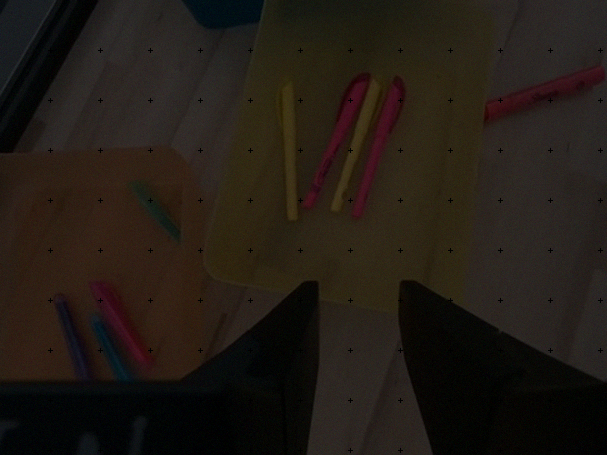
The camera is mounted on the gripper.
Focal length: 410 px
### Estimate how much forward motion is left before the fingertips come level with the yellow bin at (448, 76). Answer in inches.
12.6

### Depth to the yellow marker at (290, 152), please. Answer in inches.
14.4

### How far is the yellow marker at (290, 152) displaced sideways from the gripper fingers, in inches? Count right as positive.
-1.6

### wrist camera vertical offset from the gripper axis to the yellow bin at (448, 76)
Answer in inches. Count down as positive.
-2.4

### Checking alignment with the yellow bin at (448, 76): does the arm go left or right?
right

